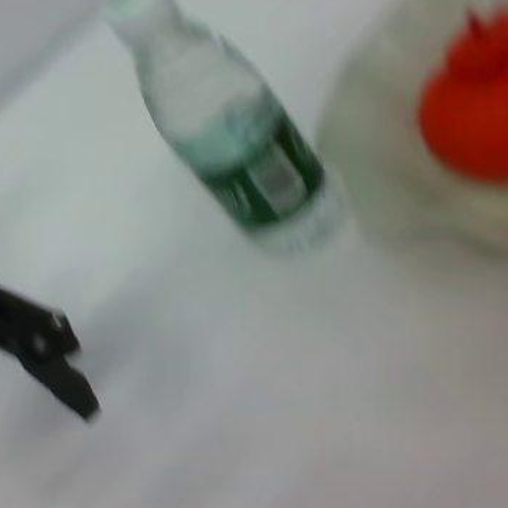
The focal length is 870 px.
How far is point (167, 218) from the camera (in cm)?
57.5
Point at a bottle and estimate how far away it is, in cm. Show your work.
Position in the image: (216, 111)
Endpoints: (177, 152), (262, 81)
Size in pixels = √((262 - 177)² + (152 - 81)²) = 111 px
Physical size ≈ 5.5 cm
Distance from the camera = focal length × physical size / size in pixels = 870 × 5.5 / 111 = 43.1 cm
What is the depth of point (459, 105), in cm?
41.7
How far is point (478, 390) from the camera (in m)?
0.367
